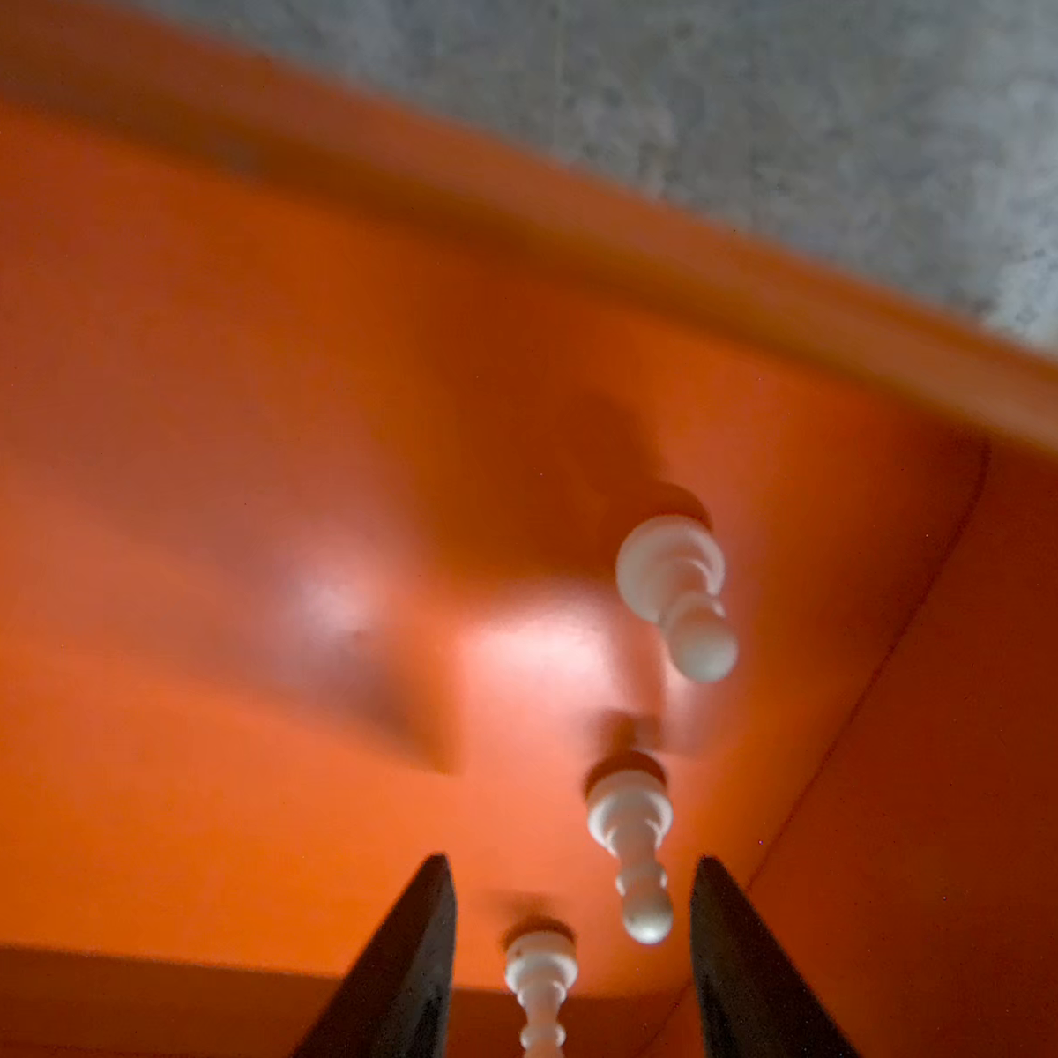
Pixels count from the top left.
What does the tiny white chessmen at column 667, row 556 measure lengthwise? ~2.2 centimeters
